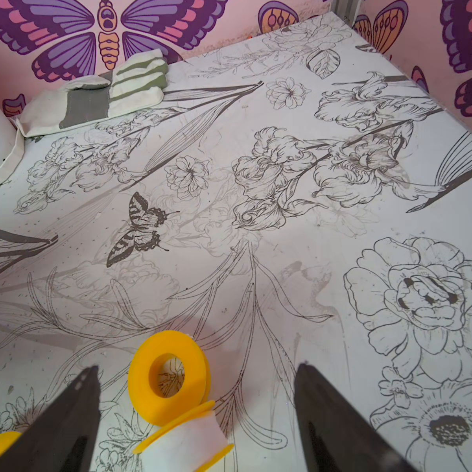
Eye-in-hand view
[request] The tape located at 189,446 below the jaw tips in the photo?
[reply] Yes.
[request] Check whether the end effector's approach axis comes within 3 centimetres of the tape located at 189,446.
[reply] no
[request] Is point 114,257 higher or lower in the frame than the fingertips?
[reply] Point 114,257 is higher in the frame.
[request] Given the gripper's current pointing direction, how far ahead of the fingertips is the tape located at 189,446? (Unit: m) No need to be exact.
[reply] 0.02 metres ahead.
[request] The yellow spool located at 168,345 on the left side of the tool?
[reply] yes
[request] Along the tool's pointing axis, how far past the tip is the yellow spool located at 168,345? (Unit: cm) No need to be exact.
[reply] About 8 centimetres.
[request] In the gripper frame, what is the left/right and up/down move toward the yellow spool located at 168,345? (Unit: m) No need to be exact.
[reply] You'd move 0.02 metres left and 0.08 metres down.
